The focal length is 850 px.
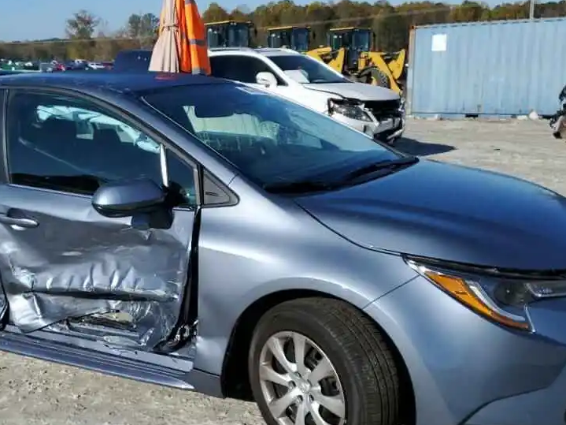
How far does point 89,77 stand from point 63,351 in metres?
1.42

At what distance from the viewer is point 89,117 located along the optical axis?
4045 millimetres

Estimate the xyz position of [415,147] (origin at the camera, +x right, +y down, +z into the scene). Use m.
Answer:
(2.39, -1.17, 15.82)

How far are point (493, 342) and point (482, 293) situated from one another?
18 centimetres

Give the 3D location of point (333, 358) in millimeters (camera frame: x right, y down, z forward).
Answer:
(192, 555, 3220)

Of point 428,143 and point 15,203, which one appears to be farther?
point 428,143

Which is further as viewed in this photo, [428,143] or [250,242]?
[428,143]

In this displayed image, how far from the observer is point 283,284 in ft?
10.9

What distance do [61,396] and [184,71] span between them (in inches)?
271

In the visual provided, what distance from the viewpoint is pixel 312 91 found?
13.2 meters

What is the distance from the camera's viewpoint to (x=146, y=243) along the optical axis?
3.72m

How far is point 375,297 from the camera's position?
3.16 m

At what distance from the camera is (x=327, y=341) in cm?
322

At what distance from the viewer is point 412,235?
129 inches

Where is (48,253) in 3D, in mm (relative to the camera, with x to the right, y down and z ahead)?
(-1119, 193, 3962)

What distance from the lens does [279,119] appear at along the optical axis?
4.45 meters

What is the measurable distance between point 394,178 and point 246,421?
133 centimetres

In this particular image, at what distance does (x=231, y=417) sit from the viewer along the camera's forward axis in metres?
3.94

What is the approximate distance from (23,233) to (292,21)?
7358cm

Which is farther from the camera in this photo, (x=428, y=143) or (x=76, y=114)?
(x=428, y=143)

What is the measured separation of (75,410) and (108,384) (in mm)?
338

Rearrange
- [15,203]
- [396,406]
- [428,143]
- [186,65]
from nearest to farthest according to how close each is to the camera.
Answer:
[396,406], [15,203], [186,65], [428,143]

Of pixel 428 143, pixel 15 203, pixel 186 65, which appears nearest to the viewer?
pixel 15 203
